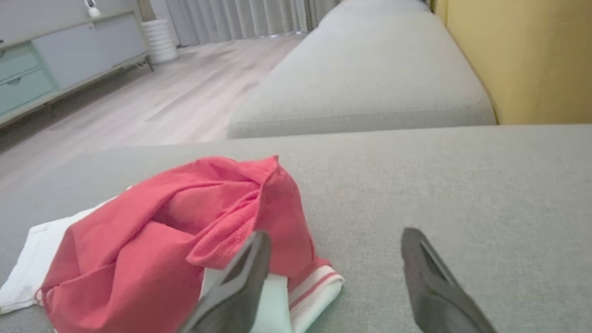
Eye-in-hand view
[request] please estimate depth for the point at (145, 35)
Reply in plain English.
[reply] It's about 3260 mm away.
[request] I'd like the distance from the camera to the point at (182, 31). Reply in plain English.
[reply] It's 4151 mm away.
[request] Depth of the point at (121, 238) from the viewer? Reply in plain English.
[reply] 229 mm from the camera.
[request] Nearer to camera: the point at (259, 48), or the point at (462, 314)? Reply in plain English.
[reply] That's the point at (462, 314).
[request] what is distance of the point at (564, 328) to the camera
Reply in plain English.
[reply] Looks like 169 mm.
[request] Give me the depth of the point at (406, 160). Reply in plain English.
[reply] I'd estimate 362 mm.
